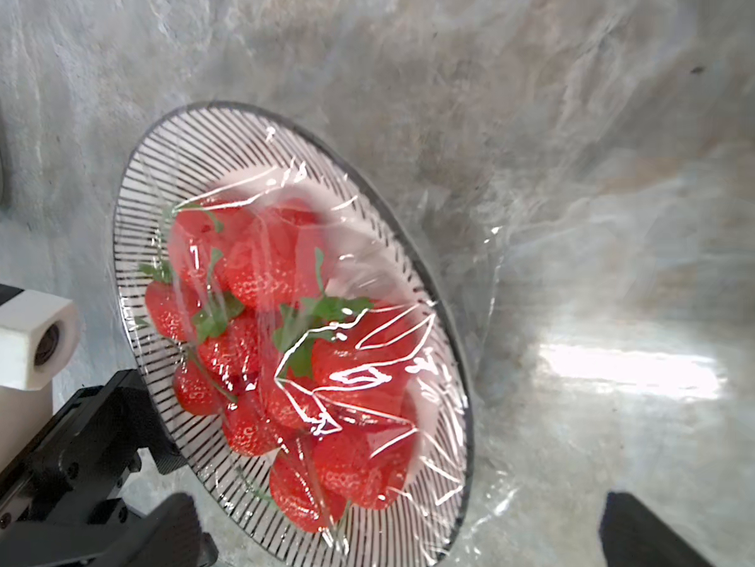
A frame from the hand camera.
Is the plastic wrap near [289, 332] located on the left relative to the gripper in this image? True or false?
true
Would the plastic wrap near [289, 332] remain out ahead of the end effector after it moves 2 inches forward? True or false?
true
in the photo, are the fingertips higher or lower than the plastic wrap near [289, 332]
lower
